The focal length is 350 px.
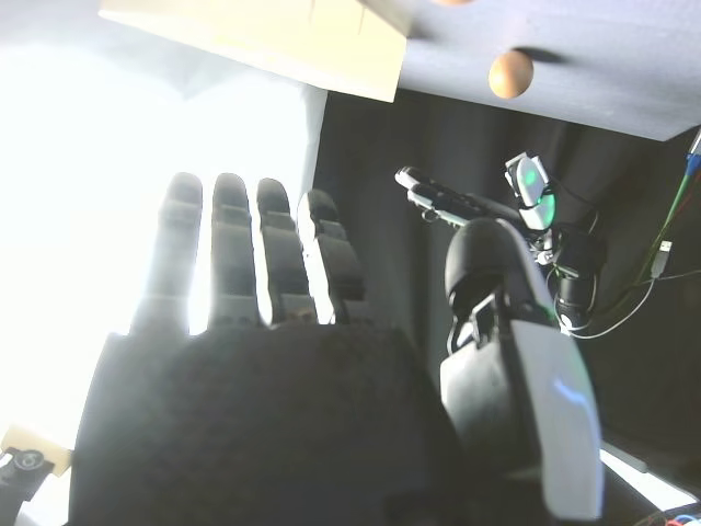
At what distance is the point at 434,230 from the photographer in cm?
85.1

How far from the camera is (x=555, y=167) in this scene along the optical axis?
802 mm
